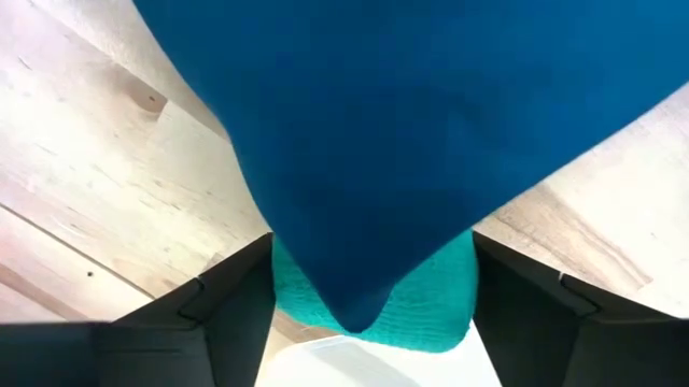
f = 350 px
From the viewpoint of this shot, is the light green roll at (415, 306) under 50 millimetres away?
Answer:
no
Answer this for the image: pixel (643, 349) closer to the camera than pixel (201, 215)?
Answer:
yes
Quick one: depth of pixel (505, 215)? No need to be exact. Spell it out.
Answer:
one hundred twenty-three millimetres
Report the point-to-point distance between pixel (505, 215) and the light green roll at (415, 306). No need to be exact. Spell it out.
Answer:
fifty-eight millimetres
